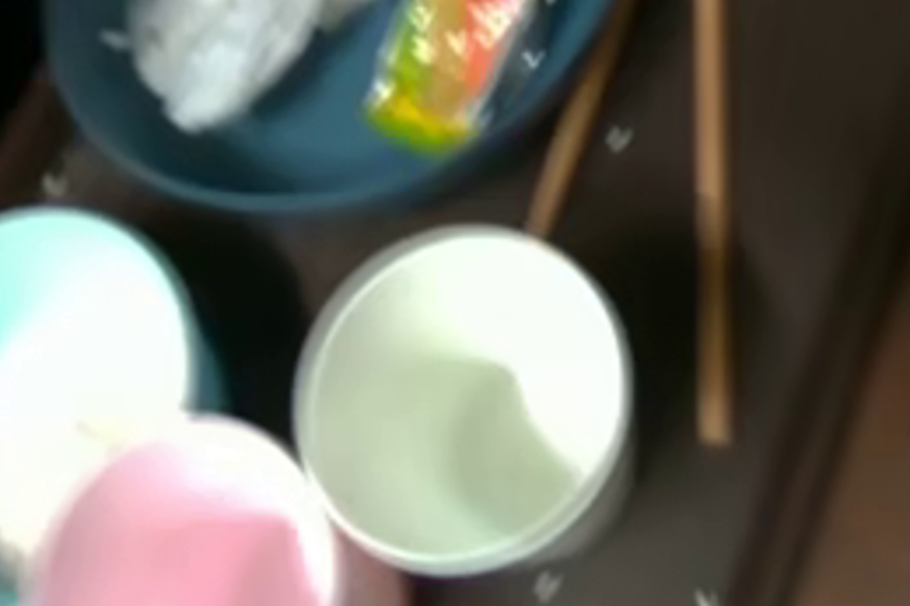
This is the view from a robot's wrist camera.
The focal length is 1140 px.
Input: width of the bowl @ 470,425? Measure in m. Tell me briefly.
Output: Around 0.076 m across.
